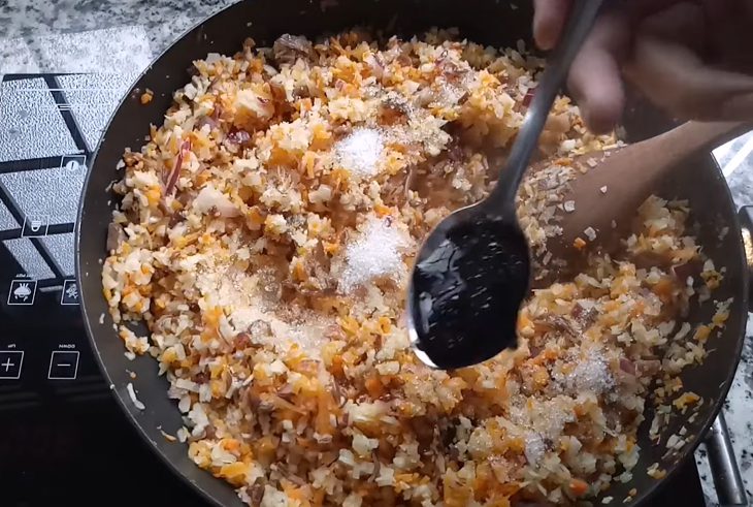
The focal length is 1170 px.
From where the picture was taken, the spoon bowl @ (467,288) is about 0.418 m away.
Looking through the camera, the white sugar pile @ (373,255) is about 0.453 m away.
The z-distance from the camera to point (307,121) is 0.474 m.
